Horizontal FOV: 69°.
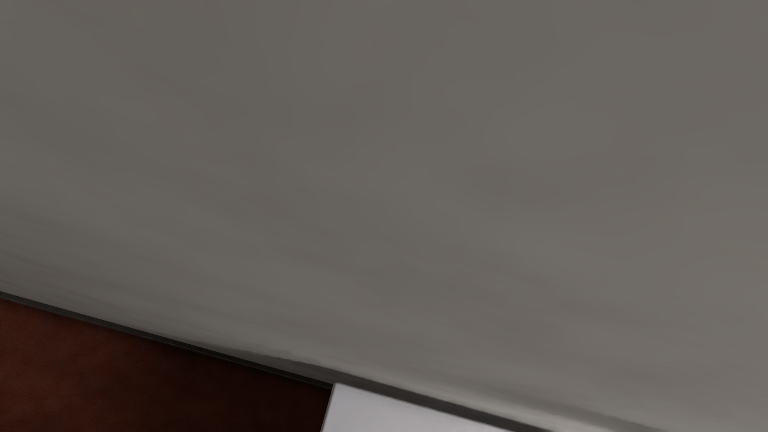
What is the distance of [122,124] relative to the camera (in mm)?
181

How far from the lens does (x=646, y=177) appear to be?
0.129 m

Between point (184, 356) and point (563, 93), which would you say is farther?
point (184, 356)

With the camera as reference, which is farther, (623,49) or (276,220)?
(276,220)

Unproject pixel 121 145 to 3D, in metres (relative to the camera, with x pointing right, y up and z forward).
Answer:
(-0.093, 0.025, 0.200)

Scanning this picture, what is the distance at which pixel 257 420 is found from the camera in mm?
1600

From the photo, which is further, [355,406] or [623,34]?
[355,406]

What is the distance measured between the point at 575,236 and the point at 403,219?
57mm

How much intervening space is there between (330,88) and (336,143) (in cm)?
2.7

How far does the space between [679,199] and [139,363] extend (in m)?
1.711

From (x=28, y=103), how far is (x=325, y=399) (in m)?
1.566

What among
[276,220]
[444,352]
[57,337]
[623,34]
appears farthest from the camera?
[57,337]

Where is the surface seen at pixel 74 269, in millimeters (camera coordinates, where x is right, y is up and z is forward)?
(-328, -57, 597)

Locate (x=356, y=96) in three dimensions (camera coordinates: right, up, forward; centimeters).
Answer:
(-0.6, 2.7, 12.9)

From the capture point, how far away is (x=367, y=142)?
14.8 centimetres

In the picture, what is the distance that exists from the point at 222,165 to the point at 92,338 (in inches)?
65.18

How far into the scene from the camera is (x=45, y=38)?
0.141 metres

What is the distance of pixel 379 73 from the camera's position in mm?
118

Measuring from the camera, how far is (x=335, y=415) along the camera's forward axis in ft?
3.083

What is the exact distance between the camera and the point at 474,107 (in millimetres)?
120

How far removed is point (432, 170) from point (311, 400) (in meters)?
1.596

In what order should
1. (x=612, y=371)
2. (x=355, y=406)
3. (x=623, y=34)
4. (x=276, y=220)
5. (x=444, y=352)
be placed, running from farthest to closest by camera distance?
1. (x=355, y=406)
2. (x=444, y=352)
3. (x=612, y=371)
4. (x=276, y=220)
5. (x=623, y=34)

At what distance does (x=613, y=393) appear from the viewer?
43.7cm
